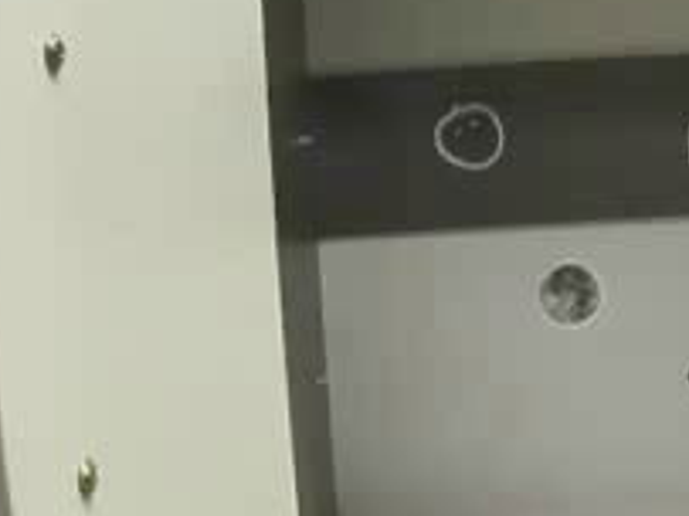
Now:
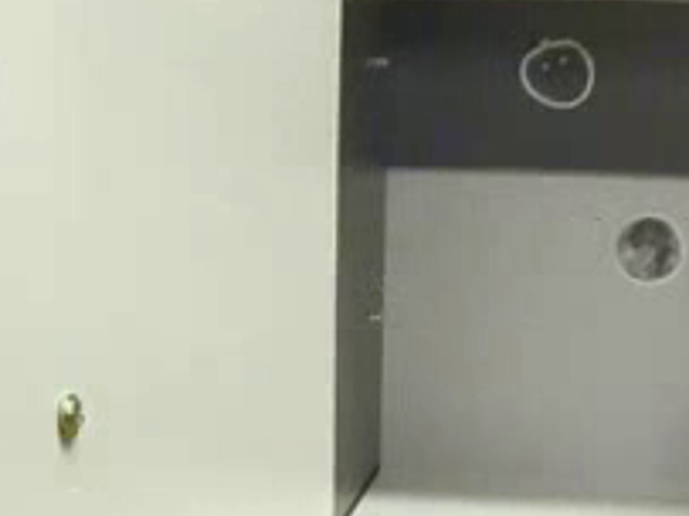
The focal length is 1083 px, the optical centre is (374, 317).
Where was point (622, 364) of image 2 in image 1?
[554, 404]
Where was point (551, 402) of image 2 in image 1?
[492, 443]
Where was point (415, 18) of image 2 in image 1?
[333, 96]
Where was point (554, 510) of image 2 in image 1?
out of view
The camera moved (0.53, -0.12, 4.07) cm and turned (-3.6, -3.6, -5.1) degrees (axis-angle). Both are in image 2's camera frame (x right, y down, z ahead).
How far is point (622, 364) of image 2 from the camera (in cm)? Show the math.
Match in image 1: (554, 404)
Lens distortion: too large to triangulate
Estimated depth ≈ 65.6 cm
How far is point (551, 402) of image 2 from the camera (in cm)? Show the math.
Match in image 1: (492, 443)
Lens distortion: too large to triangulate
Estimated depth ≈ 66.5 cm
